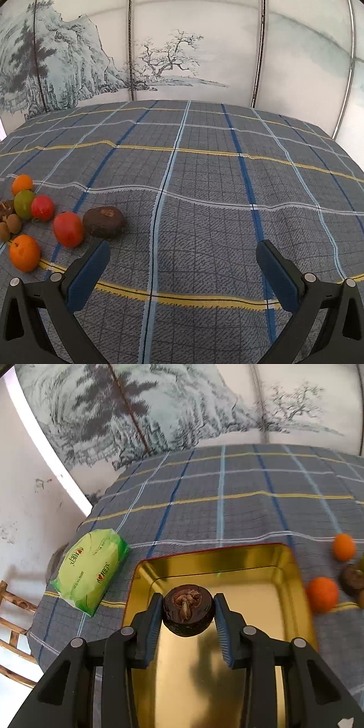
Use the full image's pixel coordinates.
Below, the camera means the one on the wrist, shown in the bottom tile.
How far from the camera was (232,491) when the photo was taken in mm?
317

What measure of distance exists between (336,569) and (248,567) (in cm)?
12.7

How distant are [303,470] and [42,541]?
1.11 m

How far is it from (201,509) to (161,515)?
0.252ft

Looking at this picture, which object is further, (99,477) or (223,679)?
(99,477)

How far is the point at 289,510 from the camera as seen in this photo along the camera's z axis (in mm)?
245

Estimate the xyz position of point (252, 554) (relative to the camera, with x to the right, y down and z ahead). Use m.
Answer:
(0.077, 0.009, 0.177)

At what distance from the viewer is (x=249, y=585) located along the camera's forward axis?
0.19 m

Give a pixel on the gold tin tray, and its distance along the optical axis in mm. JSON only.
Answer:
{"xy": [296, 577], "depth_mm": 136}

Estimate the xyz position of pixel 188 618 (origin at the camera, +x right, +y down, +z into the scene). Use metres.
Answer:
(0.004, 0.042, 0.093)

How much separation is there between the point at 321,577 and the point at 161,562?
18.5 cm

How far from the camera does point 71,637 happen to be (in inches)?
8.17

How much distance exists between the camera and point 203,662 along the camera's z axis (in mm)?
149

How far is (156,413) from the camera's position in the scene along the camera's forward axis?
0.52 metres

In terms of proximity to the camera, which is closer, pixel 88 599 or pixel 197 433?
pixel 88 599

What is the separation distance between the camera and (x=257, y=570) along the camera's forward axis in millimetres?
197

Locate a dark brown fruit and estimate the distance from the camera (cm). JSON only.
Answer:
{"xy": [188, 613], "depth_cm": 9.5}

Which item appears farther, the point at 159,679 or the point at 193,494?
the point at 193,494

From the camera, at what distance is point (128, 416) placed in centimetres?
53.1
